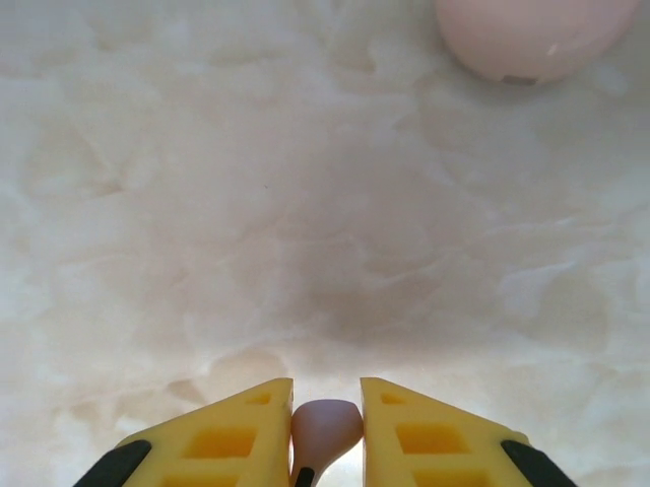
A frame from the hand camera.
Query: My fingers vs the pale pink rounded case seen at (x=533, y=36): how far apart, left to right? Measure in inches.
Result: 2.0 in to the right, roughly.
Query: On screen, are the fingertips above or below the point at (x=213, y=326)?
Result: The fingertips appear below the point at (x=213, y=326) in the photo.
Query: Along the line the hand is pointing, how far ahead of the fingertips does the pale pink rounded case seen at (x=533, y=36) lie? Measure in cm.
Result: Approximately 3.9 cm.
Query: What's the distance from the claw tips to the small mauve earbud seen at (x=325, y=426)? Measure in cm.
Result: That's about 0.8 cm.
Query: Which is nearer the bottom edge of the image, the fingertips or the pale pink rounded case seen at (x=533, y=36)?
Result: The fingertips are closer to the bottom edge than the pale pink rounded case seen at (x=533, y=36).
